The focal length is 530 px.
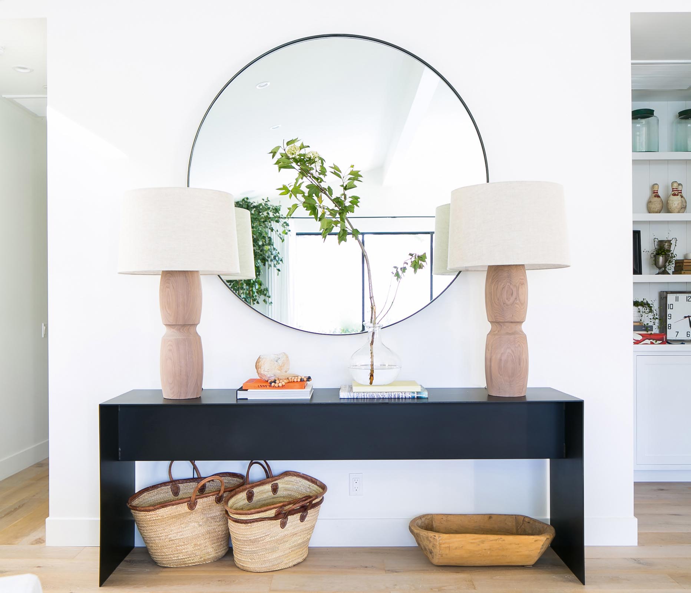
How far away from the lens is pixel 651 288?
3471mm

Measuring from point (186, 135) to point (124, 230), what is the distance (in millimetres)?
637

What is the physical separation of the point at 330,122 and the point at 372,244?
0.55 metres

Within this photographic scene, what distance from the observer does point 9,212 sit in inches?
136

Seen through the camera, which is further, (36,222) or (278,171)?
(36,222)

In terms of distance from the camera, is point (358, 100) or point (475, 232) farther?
point (358, 100)

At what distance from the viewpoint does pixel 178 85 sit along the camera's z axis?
2.36 m

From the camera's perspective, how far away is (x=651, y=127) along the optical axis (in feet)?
11.1

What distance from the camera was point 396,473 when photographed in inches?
92.6

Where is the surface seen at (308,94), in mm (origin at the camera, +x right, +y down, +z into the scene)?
(-160, -877, 2307)

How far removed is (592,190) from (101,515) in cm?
242

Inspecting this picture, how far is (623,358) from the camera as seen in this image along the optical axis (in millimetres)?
2340

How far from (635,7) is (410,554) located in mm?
2552

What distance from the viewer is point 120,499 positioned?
217cm

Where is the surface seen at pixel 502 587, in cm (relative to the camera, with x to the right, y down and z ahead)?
(57, 107, 194)

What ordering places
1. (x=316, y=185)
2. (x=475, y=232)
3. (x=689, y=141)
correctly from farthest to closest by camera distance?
(x=689, y=141) > (x=316, y=185) > (x=475, y=232)

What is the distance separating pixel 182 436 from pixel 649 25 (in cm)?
271

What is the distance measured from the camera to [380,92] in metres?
2.31

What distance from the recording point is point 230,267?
6.55 feet

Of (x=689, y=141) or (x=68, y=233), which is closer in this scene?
(x=68, y=233)

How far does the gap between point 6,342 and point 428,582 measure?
295 centimetres

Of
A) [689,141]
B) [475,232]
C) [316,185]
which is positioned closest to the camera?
[475,232]

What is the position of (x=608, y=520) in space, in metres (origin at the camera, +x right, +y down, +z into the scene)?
(1.15, 0.98, 2.32)
